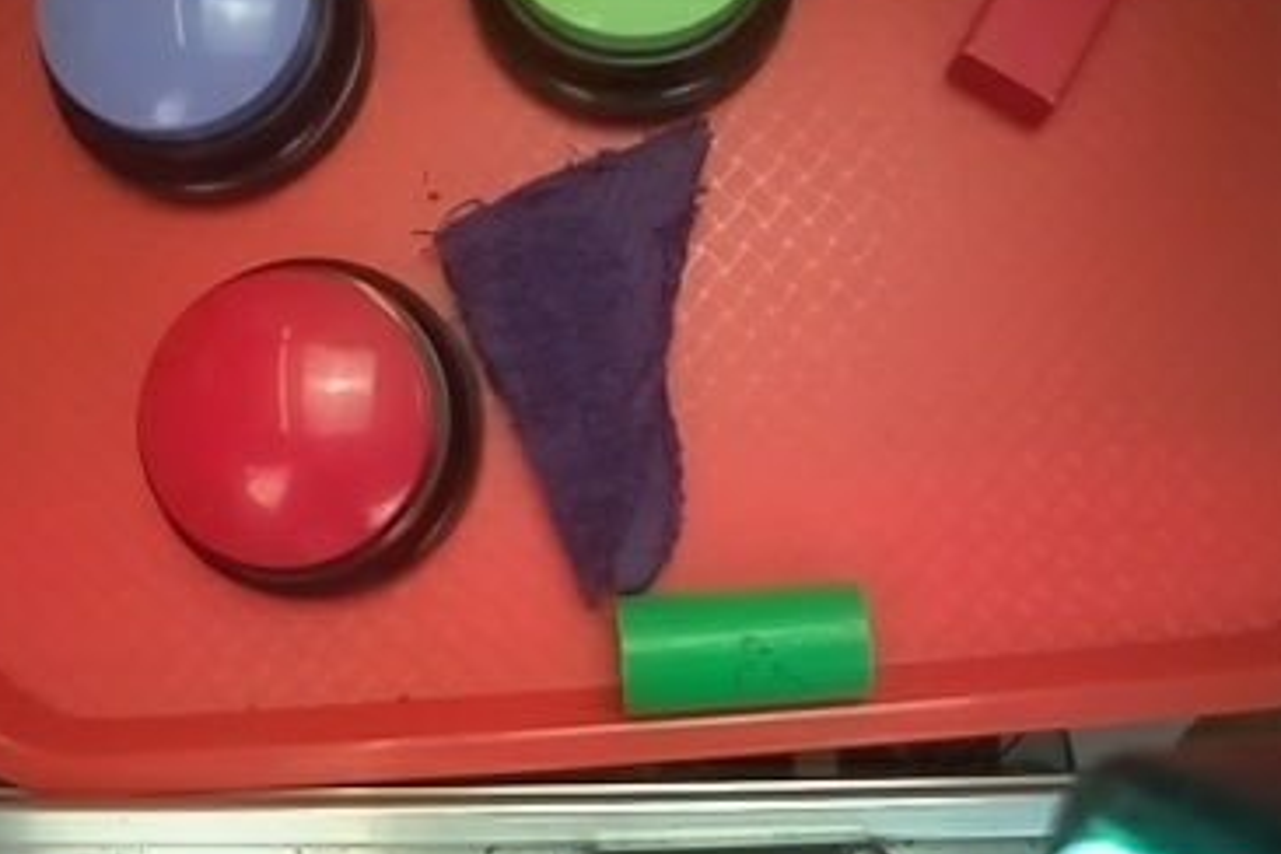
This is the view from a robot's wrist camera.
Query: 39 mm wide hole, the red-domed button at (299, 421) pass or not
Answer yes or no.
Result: no
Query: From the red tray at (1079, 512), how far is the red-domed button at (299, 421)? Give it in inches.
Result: about 8.0 in
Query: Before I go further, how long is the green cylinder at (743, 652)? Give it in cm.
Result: about 6.2 cm
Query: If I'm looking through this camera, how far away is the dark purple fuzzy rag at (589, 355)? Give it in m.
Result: about 0.289 m
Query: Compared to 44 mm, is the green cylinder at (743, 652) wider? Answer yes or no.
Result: no
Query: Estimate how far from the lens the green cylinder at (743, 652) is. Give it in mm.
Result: about 283 mm
